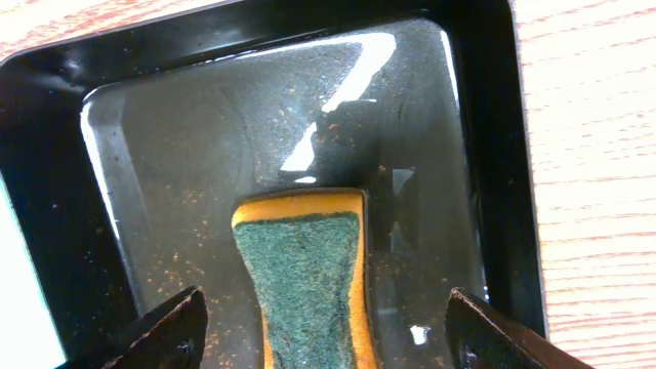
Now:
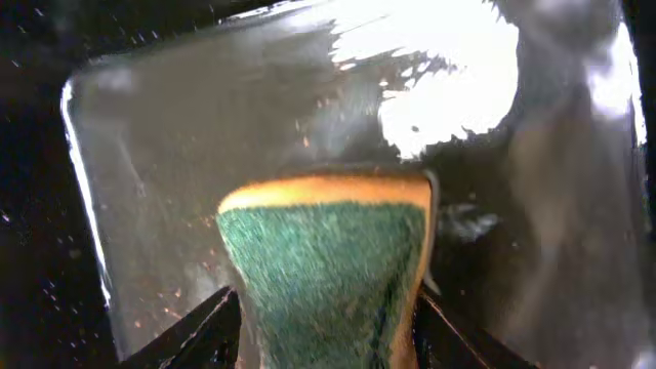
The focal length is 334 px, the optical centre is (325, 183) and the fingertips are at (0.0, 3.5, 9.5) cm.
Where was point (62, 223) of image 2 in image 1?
[89, 210]
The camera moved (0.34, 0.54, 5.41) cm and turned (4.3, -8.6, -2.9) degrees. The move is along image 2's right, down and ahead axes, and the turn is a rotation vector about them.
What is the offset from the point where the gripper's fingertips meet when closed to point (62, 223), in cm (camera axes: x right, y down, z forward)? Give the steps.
Match in image 1: (89, 210)
Lens distortion: small
Without the rotation = (89, 210) rotated by (-4.3, 8.6, 2.9) degrees = (155, 222)
Shift in x = 155 − 62 = 93 px
Pixels from centre = 155 − 325 = -170 px
Depth = (focal length × move right − pixels from centre × move ahead) ÷ shift = (334 × 0.34 − (-170) × 5.41) ÷ 93 = (113.56 − (-919.7)) ÷ 93 = 1033.26 ÷ 93 = 11.1 cm
Right of the camera ≈ -8.9 cm
Down from the camera ≈ 1.4 cm
Offset = (right, down, depth) − fingertips = (-8.9, 1.4, 11.1) − (0.0, 3.5, 9.5) = (-8.9, -2.1, 1.6) cm
Would closing now pinch that exact spot? no
